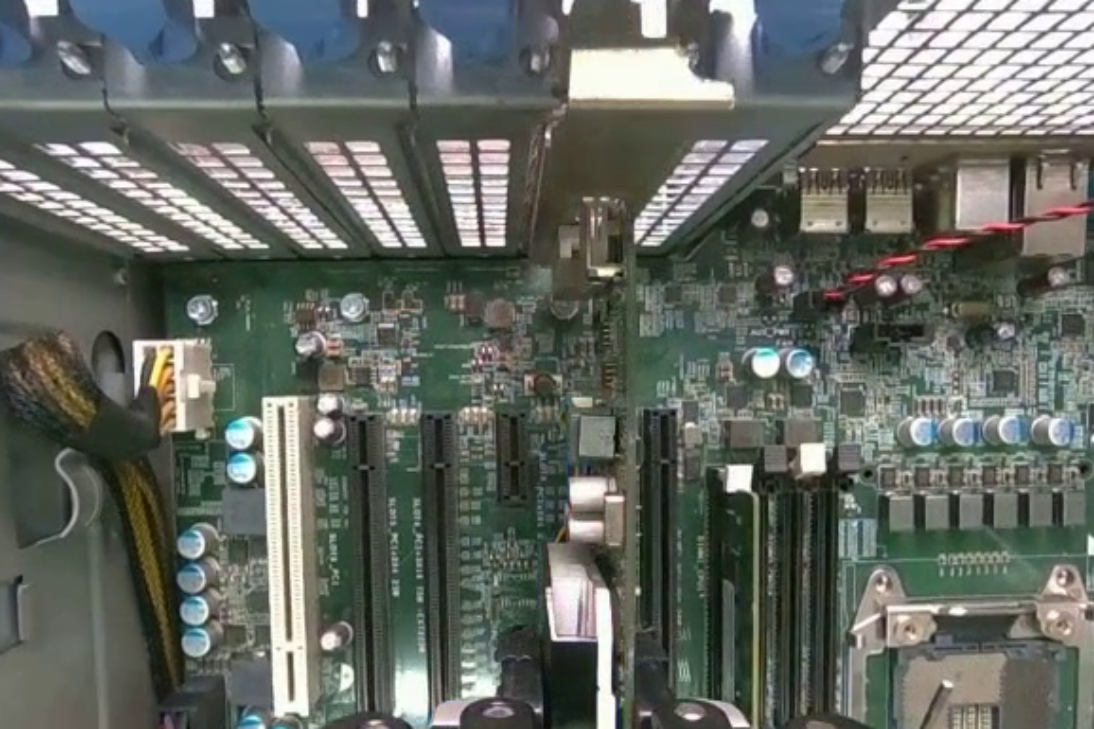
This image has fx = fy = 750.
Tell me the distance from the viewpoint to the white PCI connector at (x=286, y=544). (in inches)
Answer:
7.8 inches.
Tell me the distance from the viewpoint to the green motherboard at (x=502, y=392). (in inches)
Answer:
8.3 inches.
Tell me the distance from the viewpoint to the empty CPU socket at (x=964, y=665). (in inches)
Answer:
8.6 inches.
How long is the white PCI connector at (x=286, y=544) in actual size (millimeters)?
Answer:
85 millimeters.
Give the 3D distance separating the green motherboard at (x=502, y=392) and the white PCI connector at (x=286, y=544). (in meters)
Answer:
0.071 meters.
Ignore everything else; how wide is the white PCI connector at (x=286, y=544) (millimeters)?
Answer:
13 millimeters.
